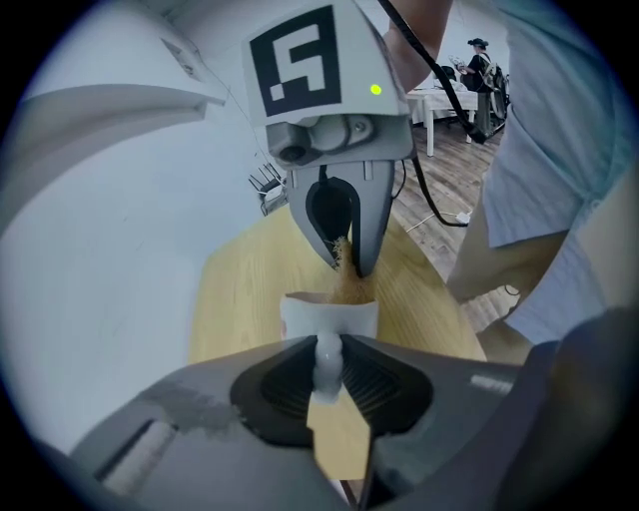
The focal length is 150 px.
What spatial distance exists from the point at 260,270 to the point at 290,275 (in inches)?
3.79

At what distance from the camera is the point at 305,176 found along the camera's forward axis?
0.127m

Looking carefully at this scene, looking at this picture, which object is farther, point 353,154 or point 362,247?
point 362,247

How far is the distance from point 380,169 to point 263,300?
0.301 m

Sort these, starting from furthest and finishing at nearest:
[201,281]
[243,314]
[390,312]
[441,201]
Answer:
[441,201] → [201,281] → [243,314] → [390,312]

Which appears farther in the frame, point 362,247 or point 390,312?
point 390,312

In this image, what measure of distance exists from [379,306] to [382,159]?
0.590ft

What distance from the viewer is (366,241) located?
0.121m

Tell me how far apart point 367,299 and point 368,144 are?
0.127 m

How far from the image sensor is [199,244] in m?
0.514

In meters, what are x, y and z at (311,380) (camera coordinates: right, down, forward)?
(-0.008, 0.085, 0.087)

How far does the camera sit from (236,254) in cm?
43.8

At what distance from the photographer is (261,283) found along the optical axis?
321 millimetres

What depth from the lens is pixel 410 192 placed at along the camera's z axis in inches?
53.45

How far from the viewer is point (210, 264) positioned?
1.606ft

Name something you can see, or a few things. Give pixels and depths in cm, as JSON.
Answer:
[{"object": "scrubber", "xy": [346, 282], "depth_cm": 13.2}]

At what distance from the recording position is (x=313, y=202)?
13.6 centimetres

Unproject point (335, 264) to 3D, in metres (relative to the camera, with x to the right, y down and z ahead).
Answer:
(0.013, 0.007, 0.149)
